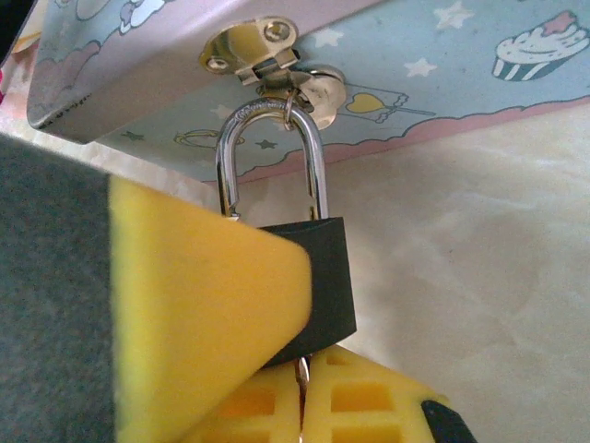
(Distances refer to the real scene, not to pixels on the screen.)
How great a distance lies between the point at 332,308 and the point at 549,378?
55 millimetres

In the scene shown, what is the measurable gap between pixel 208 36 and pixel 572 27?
7.0cm

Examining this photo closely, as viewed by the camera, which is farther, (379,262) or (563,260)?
(379,262)

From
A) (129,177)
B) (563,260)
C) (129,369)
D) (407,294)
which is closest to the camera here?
(129,369)

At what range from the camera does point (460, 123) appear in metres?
0.103

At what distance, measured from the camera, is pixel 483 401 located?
9.2 centimetres

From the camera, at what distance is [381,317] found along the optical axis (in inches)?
4.38

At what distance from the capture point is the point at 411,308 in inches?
4.20

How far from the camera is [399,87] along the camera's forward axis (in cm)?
8.9

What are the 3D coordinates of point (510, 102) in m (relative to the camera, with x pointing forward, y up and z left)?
(0.093, 0.032, -0.056)

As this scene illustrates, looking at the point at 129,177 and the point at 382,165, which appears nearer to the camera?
the point at 382,165

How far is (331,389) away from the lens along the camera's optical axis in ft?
0.229

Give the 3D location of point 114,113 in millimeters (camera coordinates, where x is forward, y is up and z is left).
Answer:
(96, 30, 48)

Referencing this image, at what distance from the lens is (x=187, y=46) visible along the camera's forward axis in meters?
0.072

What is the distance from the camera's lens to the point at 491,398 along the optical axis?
0.091m

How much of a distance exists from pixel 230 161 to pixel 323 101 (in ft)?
0.094

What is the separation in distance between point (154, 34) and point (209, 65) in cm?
1.2
